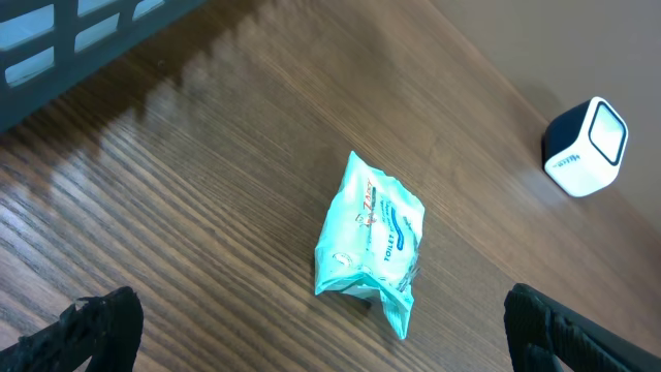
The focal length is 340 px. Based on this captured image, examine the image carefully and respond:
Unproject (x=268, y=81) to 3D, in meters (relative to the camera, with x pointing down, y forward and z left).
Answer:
(-0.086, 0.272, 0.052)

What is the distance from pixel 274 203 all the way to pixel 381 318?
0.11 metres

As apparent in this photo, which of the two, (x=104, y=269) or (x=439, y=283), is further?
(x=439, y=283)

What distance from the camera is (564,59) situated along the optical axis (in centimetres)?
53.0

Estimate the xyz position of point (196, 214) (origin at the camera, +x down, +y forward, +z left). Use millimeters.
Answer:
(16, 197, 79)

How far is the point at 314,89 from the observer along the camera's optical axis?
298 mm

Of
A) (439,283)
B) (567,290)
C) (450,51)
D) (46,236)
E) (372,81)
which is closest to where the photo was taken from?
(46,236)

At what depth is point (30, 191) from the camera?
0.16 m

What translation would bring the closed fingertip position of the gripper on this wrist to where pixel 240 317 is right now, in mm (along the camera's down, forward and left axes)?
(39, 91, 50)

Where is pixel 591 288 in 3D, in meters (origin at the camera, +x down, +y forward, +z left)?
(0.130, 0.423, -0.331)

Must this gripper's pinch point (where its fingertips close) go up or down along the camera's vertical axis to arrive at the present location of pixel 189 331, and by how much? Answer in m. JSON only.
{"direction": "down", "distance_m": 0.040}

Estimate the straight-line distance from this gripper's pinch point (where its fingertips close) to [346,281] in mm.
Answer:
111

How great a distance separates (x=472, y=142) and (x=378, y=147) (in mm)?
166

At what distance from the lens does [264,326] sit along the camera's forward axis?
0.19m

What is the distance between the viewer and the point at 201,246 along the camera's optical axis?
19.2 cm

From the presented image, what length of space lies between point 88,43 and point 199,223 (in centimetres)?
10.5

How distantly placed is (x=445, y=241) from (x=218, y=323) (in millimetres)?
211

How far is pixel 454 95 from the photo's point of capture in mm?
442

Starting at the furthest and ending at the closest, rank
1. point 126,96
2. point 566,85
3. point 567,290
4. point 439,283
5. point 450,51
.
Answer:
1. point 566,85
2. point 450,51
3. point 567,290
4. point 439,283
5. point 126,96

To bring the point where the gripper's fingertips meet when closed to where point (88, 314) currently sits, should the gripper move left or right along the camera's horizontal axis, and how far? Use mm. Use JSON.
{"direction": "left", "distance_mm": 52}

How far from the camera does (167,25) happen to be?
24.0 centimetres

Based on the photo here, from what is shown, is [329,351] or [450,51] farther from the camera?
[450,51]

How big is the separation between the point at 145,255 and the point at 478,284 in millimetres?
274

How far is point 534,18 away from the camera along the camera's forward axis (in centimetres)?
50.7

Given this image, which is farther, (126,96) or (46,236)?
(126,96)

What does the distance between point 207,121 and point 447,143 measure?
0.27m

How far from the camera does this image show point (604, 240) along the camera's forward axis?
511 mm
